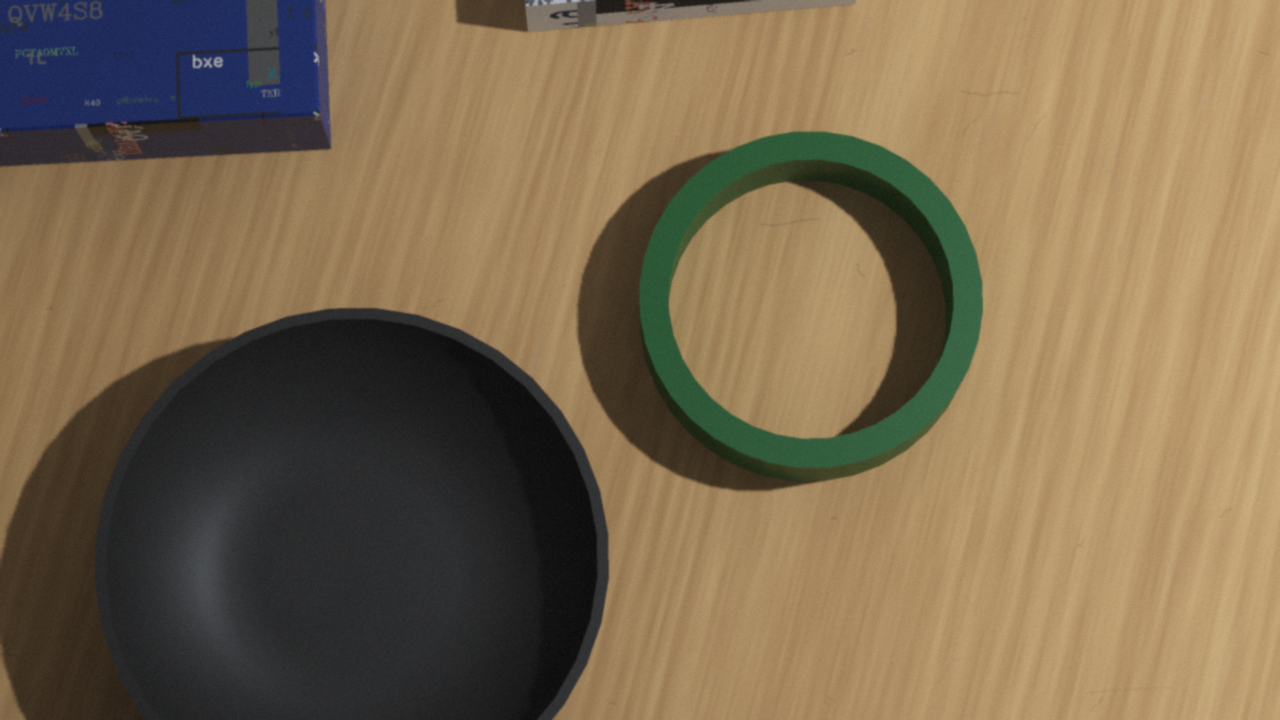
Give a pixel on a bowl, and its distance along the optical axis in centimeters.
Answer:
(352,532), 95.1 centimeters

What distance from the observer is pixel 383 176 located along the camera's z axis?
3.193 ft

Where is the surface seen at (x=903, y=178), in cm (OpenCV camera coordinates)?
(7.1, -4.9, 94.9)

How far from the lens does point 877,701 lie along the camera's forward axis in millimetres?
947

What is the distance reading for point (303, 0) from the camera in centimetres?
94.3

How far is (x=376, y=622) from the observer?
94.7cm

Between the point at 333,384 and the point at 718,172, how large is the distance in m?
0.12

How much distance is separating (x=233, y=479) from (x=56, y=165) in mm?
102

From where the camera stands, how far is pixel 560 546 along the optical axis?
3.079 ft

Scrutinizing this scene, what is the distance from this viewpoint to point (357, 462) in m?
0.95

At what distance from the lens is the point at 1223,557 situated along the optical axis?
954 millimetres

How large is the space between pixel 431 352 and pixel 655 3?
0.12m

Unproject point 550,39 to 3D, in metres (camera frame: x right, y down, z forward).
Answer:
(-0.025, -0.089, 0.981)

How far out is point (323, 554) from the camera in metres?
0.95

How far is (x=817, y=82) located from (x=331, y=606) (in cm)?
19.7
